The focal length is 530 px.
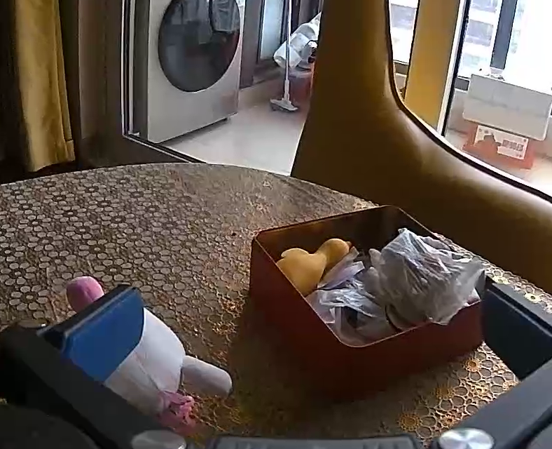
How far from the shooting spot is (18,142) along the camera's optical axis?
1.63 meters

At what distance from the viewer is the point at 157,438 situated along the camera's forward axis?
6.4 centimetres

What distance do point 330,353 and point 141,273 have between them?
0.23m

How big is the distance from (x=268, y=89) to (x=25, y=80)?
140.2 cm

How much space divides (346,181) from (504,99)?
150.7 cm

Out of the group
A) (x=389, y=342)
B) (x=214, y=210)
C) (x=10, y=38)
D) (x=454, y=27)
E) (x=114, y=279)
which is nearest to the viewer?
(x=389, y=342)

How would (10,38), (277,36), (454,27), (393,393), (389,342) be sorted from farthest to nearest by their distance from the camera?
(277,36) > (10,38) > (454,27) > (393,393) > (389,342)

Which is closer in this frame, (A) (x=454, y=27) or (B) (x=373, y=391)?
(B) (x=373, y=391)

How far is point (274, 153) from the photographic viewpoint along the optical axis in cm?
215.6

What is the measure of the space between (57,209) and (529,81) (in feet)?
7.53

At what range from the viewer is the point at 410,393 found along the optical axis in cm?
41.5

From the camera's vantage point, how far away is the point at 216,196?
69.1cm

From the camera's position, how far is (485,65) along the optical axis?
2.39m

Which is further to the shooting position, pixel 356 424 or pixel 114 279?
pixel 114 279

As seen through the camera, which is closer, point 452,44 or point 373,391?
point 373,391

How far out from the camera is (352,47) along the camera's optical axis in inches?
36.15

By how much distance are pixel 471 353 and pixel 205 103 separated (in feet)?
6.28

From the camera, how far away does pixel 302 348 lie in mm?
440

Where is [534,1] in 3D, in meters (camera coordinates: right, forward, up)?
(1.238, 2.126, 1.047)

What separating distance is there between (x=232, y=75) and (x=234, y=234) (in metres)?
1.81

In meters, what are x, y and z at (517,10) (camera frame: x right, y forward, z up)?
(1.171, 2.193, 1.021)

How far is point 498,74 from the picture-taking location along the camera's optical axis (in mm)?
2245

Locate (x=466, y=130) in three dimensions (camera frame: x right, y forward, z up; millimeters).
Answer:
(911, 2365, 437)
